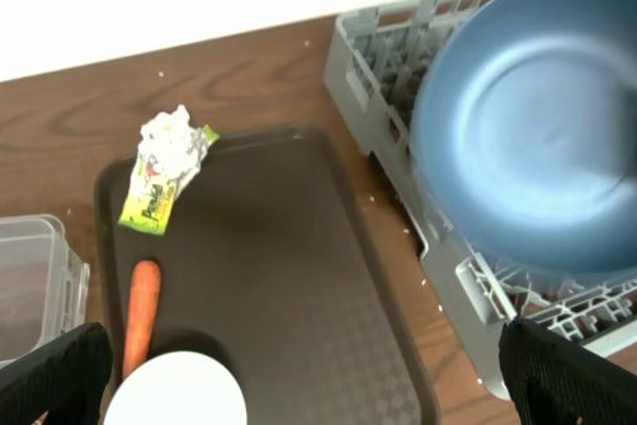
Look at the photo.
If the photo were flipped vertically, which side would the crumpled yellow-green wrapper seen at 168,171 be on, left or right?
Left
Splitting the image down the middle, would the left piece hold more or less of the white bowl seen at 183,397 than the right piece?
More
